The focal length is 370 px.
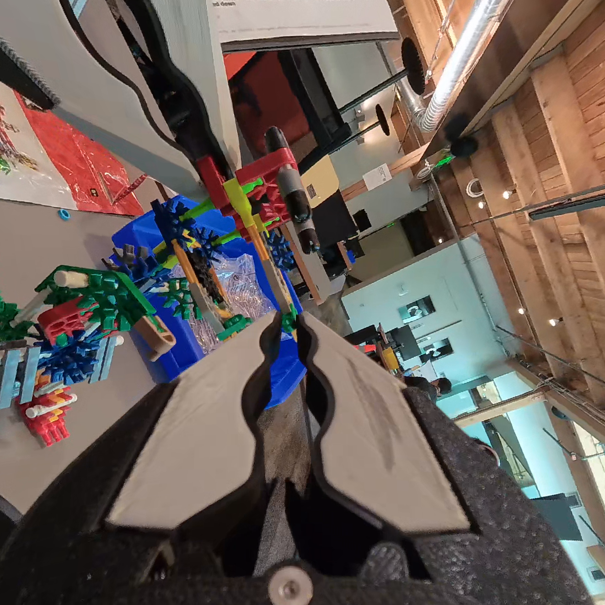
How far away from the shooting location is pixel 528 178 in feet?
17.421

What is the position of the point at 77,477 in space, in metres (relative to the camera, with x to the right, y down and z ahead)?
(-0.043, 0.034, 0.065)

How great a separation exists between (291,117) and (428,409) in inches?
58.66

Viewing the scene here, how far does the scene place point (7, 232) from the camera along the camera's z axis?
0.275 meters

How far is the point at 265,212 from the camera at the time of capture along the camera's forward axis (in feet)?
0.565

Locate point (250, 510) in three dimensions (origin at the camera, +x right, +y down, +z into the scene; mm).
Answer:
(-10, 40, 65)

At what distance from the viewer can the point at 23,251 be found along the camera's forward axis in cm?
28.1

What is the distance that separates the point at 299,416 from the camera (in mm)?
2764

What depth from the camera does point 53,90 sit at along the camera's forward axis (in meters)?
0.121

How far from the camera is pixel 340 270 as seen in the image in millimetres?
4229

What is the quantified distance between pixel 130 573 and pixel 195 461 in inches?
0.87

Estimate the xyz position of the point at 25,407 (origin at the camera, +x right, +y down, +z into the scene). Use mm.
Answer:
(-170, 66, 213)

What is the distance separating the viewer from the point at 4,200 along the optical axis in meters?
0.289

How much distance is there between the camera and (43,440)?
0.215 meters
